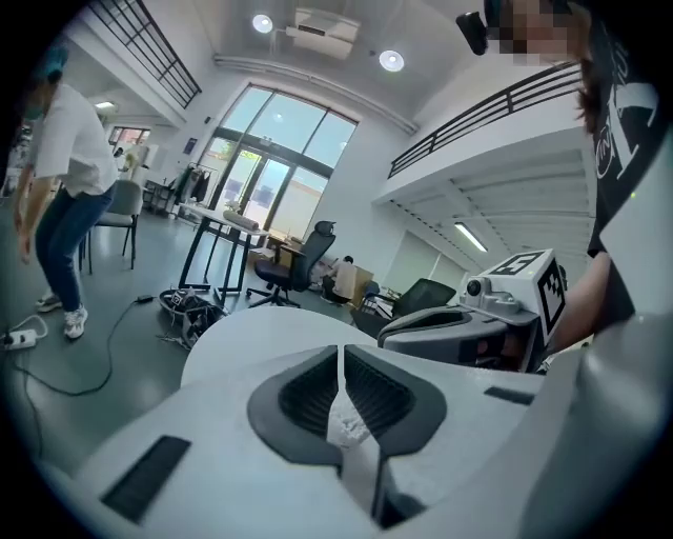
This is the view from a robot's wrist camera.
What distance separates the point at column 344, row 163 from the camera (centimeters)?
Looks like 360 cm.
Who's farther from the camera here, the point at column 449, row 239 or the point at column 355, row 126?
The point at column 449, row 239, I'd say.
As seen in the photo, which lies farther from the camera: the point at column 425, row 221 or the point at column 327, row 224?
My answer is the point at column 425, row 221.
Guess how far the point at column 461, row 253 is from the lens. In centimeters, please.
468 cm, roughly.
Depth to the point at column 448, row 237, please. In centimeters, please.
It's about 422 cm away.
